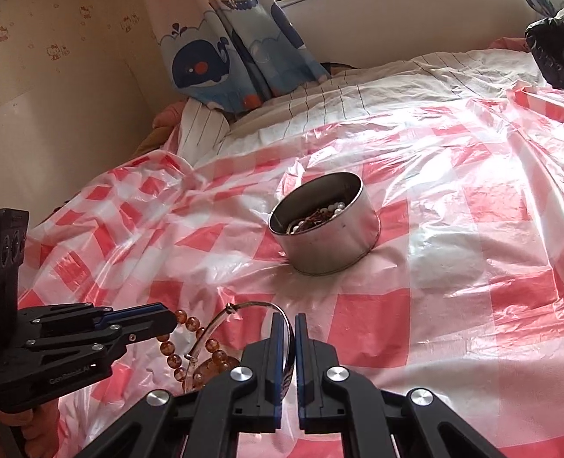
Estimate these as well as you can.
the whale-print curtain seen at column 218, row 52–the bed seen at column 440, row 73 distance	76.9cm
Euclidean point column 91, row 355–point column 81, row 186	102.6cm
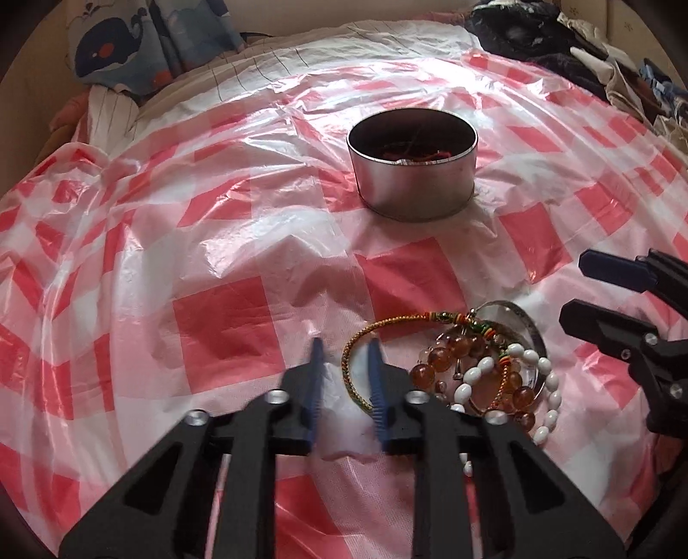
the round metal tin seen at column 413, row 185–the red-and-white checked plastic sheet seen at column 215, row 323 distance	14.5cm
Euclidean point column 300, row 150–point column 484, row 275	19.1cm
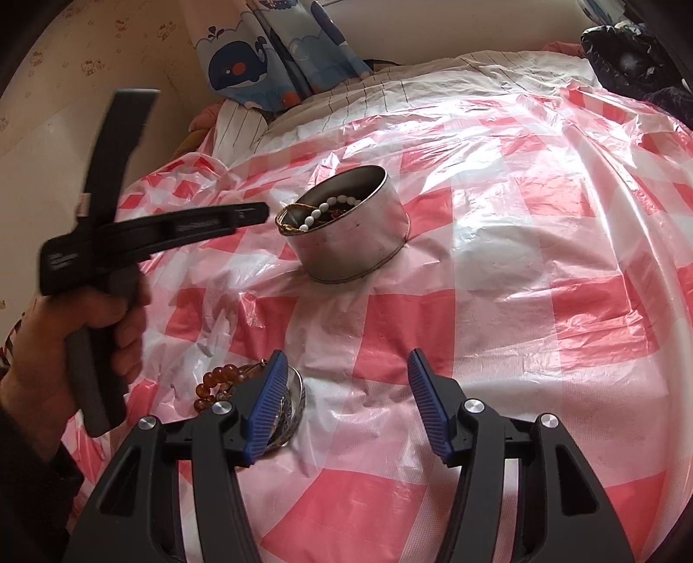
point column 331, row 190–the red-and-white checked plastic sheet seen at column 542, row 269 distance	19.4cm
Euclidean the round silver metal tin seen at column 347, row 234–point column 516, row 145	21.8cm
